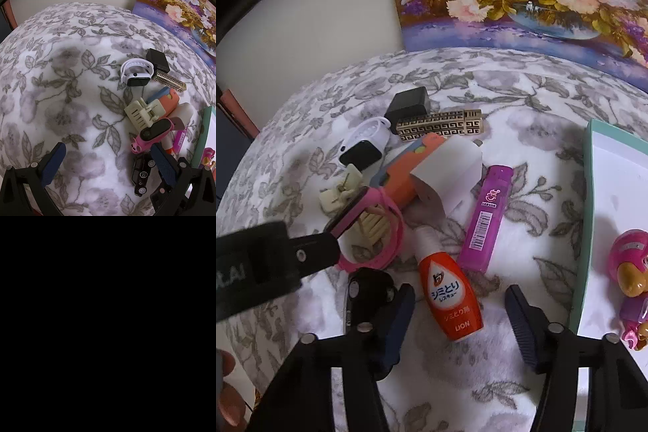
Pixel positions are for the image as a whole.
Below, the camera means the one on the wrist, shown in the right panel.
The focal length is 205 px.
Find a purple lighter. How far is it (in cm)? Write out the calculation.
Location: (488, 216)
Opposite edges: (473, 213), (500, 221)
Span in pixels = sqrt((500 - 473)**2 + (221 - 213)**2) = 28 px
Physical span ~ 1.8 cm
Depth = focal length * physical span / span in pixels = 205 * 1.8 / 28 = 13.2 cm
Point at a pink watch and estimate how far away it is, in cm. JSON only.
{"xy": [375, 229], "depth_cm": 14.8}
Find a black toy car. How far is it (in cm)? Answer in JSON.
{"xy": [368, 289], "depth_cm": 10.7}
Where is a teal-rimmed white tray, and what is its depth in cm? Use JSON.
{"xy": [591, 186], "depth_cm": 10.9}
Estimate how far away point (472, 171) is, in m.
0.126
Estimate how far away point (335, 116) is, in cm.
23.2
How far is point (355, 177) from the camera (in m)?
0.115
